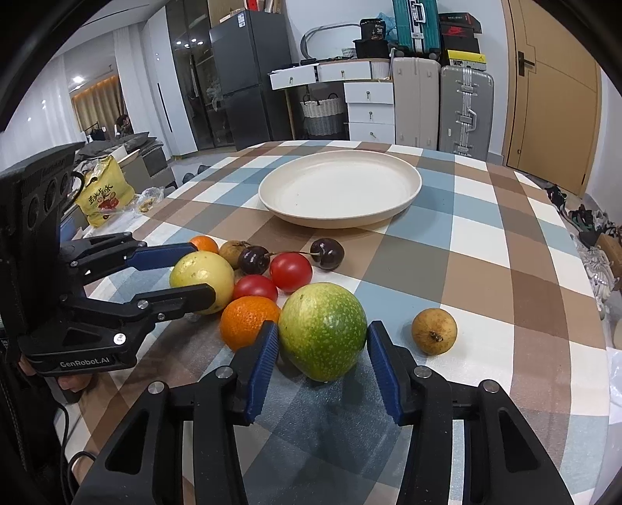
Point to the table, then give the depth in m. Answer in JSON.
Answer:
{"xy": [482, 256], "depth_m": 0.202}

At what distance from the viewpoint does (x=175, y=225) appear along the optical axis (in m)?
0.330

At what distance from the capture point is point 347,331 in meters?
0.109

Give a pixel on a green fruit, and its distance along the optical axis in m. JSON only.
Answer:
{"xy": [323, 331], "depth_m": 0.107}

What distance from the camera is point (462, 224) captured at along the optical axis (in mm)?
242

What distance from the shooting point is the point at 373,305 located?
183mm

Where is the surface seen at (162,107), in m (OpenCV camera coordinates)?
(-2.290, -2.314, 2.241)

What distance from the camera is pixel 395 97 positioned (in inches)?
51.14

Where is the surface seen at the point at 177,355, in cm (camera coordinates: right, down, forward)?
(-12.3, 7.3, 16.5)

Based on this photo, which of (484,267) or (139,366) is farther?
(484,267)

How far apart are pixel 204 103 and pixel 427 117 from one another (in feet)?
8.092

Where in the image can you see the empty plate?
(404, 196)

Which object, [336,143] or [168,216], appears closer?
[168,216]

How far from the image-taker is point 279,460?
0.108 meters

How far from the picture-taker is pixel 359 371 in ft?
0.479

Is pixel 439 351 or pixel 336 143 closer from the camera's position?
pixel 439 351

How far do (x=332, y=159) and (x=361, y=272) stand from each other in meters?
0.246

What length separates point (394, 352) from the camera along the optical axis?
8.9cm

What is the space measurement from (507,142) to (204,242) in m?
2.360

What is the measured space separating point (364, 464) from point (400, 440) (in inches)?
1.02
